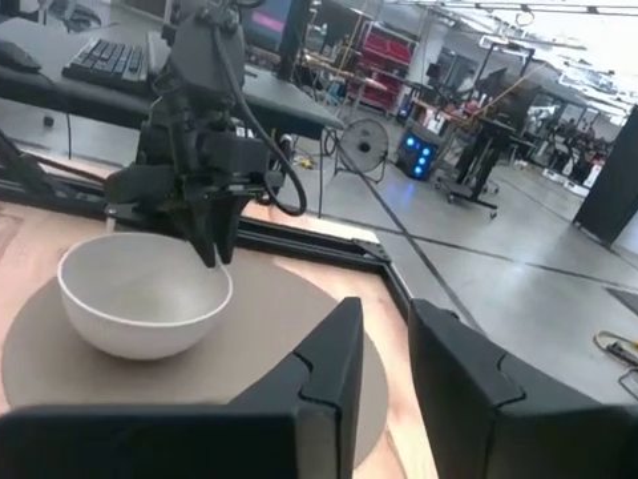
In camera coordinates, pixel (140, 330) has a depth of 35.0 cm.
In the real scene, pixel (140, 330) and pixel (411, 445) are separated by 27.7 cm, point to point.
Depth comparison of pixel (105, 351) and pixel (138, 75): the farther is pixel (138, 75).
The 3D distance between pixel (596, 159) and pixel (138, 75) comes to 649.4 cm.
In the comparison between pixel (344, 44) and pixel (318, 189), the closer to the camera is pixel (318, 189).
The z-distance from the camera to pixel (411, 445) is 42.4 cm.
The range from the camera to pixel (596, 159) is 584.7 cm.
The distance from pixel (318, 189) to pixel (105, 351) is 397.7 cm.
